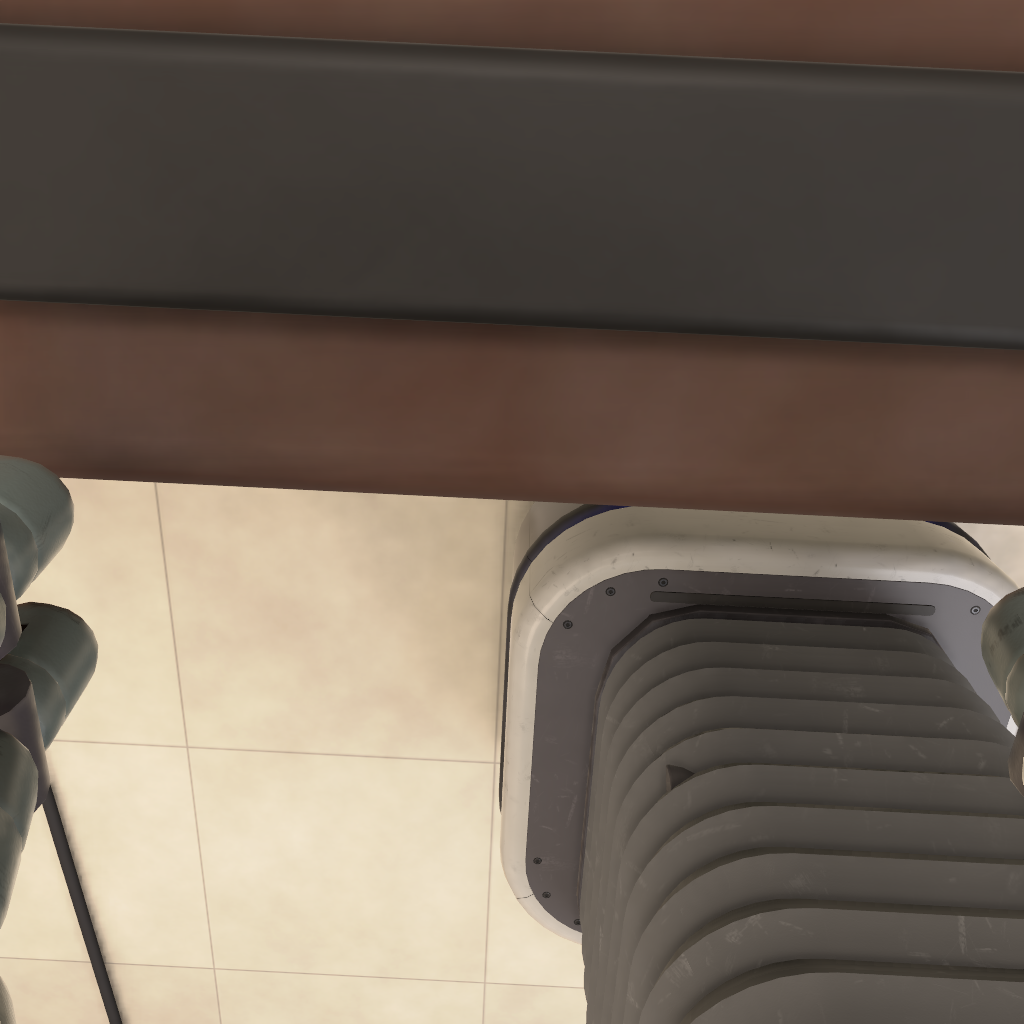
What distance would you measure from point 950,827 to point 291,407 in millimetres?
516

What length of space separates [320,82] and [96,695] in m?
1.150

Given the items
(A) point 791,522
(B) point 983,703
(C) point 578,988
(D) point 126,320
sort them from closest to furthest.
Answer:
(D) point 126,320 < (B) point 983,703 < (A) point 791,522 < (C) point 578,988

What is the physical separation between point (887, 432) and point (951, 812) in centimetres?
49.0

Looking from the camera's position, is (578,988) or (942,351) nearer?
(942,351)

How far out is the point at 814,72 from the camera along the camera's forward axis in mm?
108

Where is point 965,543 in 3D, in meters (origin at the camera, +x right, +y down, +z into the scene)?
(0.403, 0.028, 0.775)

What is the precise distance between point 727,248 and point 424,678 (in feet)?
3.298

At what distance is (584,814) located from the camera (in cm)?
82.5

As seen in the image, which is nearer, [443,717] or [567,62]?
[567,62]

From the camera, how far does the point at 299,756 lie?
44.58 inches

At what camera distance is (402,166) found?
11.3cm

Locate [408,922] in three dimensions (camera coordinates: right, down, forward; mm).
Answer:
(-147, 584, 1240)

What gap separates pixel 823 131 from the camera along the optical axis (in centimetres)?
11.0

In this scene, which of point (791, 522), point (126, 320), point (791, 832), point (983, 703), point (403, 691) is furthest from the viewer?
point (403, 691)

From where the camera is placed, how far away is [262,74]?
10.9 centimetres

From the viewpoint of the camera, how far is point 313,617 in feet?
3.451

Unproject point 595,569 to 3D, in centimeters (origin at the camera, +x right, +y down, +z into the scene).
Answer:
(7.1, 4.9, 73.8)

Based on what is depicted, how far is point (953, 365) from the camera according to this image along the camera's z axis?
0.129 metres

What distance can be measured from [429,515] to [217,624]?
30.1 cm

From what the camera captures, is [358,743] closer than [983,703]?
No

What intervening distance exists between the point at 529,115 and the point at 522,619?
673mm

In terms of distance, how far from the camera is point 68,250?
0.386 feet
